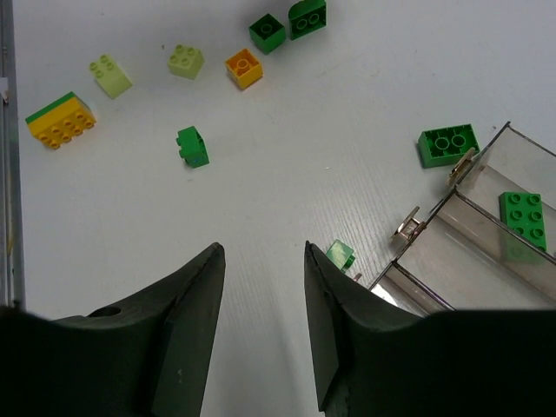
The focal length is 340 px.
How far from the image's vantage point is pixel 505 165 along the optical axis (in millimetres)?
325

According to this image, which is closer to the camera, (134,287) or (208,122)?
(134,287)

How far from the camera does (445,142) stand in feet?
1.105

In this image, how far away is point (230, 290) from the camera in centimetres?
33.7

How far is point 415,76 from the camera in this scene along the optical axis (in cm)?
38.4

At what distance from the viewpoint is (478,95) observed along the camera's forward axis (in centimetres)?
36.7

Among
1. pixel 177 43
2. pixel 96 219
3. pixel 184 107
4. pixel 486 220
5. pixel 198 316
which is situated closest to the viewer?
pixel 198 316

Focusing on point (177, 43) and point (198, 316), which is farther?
point (177, 43)

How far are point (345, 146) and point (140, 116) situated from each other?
25.0 cm

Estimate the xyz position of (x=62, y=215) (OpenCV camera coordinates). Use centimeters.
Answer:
(-24.7, 0.2, 38.7)

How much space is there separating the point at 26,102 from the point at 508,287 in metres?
0.602

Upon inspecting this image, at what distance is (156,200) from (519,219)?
364 mm

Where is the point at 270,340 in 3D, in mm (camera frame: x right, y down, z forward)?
(-7, 119, 319)

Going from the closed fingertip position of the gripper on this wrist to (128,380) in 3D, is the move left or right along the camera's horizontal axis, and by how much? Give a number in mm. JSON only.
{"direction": "left", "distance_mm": 20}

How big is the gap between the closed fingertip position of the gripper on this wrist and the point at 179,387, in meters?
0.073

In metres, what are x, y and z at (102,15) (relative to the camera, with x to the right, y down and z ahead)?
(-0.251, -0.282, 0.478)

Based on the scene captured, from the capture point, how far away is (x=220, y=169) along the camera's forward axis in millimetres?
379

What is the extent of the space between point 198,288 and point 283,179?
10.73 inches

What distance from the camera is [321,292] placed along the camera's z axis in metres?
0.097

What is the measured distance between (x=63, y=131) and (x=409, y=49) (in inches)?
16.65

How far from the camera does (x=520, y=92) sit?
362 mm

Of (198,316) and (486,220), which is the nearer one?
(198,316)

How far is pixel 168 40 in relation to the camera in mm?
447

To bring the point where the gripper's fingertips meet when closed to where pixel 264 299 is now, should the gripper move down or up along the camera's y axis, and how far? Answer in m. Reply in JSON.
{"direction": "down", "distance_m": 0.067}

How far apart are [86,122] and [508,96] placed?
0.483 m

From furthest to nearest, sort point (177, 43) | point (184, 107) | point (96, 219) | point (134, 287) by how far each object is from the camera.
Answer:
1. point (177, 43)
2. point (184, 107)
3. point (96, 219)
4. point (134, 287)

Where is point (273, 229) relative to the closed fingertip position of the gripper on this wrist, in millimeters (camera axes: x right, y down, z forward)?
(1, 0, 201)
